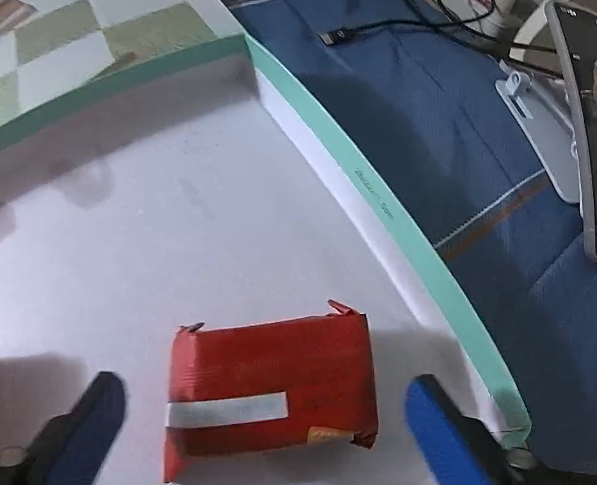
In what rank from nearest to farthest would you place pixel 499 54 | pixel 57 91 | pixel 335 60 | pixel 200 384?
pixel 200 384 → pixel 57 91 → pixel 335 60 → pixel 499 54

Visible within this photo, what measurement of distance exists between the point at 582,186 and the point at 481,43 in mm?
164

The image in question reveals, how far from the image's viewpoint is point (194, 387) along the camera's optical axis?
0.368 ft

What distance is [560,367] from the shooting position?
0.17 m

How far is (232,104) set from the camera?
0.671ft

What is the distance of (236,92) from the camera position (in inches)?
8.17

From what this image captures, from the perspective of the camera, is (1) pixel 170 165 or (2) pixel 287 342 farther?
(1) pixel 170 165

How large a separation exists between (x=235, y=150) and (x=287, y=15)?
139 mm

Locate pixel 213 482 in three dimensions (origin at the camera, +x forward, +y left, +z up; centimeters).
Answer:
(12.3, 3.0, -8.8)

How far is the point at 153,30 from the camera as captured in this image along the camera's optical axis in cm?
22.7

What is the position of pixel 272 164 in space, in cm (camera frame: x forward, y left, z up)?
(19.0, 1.2, 3.8)

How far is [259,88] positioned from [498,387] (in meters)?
0.19

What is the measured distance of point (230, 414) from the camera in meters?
0.11

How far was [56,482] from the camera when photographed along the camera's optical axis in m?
0.05

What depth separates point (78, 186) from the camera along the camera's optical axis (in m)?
0.17

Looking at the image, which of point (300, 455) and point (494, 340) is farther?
point (494, 340)

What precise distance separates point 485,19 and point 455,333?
1.045ft

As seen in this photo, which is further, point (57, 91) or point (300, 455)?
point (57, 91)

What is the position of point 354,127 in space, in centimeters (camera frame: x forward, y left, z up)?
(21.2, -3.2, 6.4)

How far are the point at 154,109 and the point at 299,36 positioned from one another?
0.386 ft

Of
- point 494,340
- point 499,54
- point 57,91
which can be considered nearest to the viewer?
point 494,340

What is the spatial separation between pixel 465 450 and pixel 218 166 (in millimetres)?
159

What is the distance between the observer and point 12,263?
0.15 m
